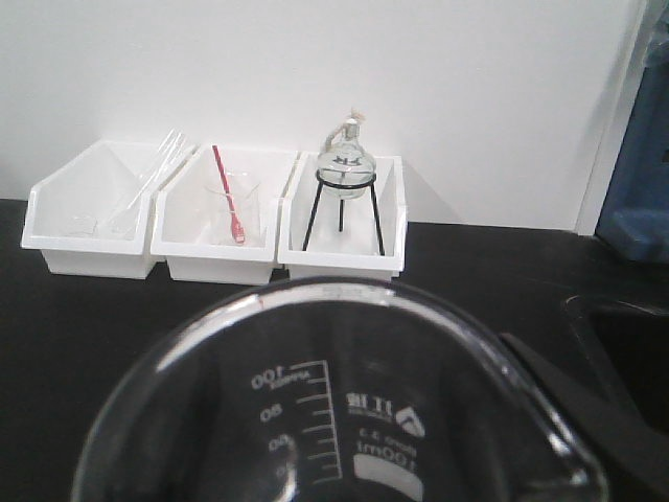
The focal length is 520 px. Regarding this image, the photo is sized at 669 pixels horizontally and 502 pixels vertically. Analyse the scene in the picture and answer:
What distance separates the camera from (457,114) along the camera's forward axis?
0.764 m

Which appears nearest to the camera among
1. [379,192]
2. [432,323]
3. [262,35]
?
[432,323]

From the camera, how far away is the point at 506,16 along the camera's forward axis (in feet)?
2.286

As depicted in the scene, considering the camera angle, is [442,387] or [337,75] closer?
[442,387]

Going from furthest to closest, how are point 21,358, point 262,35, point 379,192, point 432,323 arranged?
point 379,192 > point 262,35 > point 21,358 > point 432,323

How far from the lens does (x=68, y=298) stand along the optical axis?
2.118ft

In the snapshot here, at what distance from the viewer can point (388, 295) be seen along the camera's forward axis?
0.362ft

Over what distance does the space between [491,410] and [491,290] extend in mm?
618

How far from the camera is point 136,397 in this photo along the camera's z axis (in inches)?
3.94

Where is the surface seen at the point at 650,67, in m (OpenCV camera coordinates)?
(0.423, -0.222, 0.695)

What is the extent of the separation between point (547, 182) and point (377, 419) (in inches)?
30.07

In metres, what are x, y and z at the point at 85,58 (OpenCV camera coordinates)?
(-0.361, -0.257, 0.762)

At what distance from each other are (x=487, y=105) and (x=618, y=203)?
248mm

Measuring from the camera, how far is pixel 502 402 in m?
0.096

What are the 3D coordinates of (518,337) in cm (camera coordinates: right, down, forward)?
(21.7, 12.1, 60.9)

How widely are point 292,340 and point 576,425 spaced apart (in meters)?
0.057

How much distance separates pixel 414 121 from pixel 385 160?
72 mm

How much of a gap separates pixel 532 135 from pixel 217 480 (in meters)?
0.758

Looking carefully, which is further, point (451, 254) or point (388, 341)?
point (451, 254)

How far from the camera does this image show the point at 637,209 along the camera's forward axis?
779mm

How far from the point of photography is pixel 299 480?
12.7 cm

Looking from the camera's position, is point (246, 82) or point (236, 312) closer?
point (236, 312)

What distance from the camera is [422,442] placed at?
0.120 m
